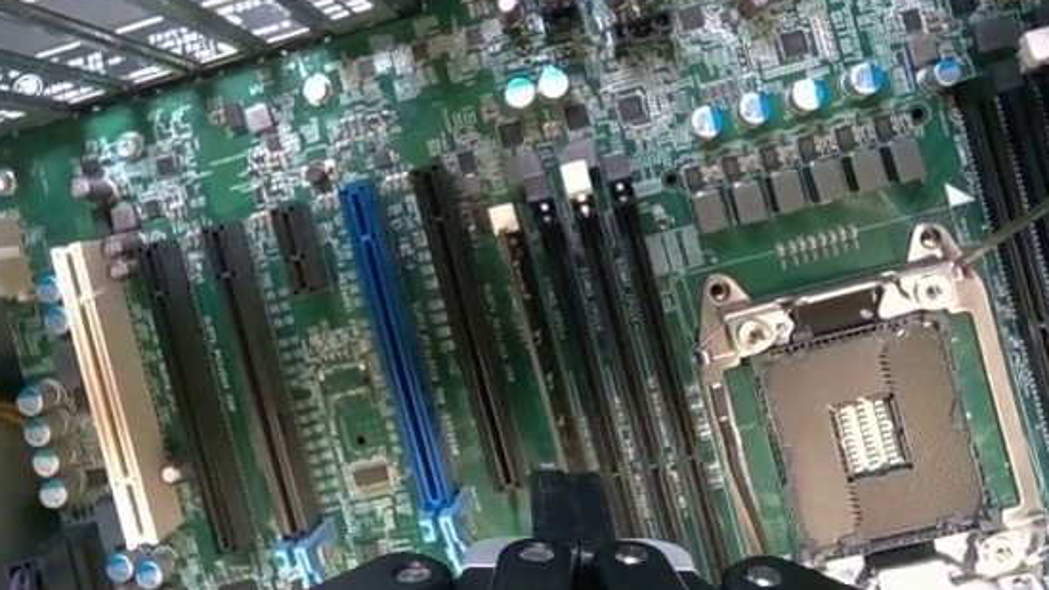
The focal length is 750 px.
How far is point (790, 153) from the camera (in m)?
0.202
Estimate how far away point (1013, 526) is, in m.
0.196
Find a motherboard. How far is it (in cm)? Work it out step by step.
Position in the image: (633, 226)
Edges: (20, 220), (1010, 215)
Size in the image = sqrt((1010 - 20)**2 + (220 - 215)**2) = 990 px
True size ~ 27.6 cm
Distance from the camera = focal length * true size / size in the image = 750 * 27.6 / 990 = 20.9 cm
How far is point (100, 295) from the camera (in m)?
0.208
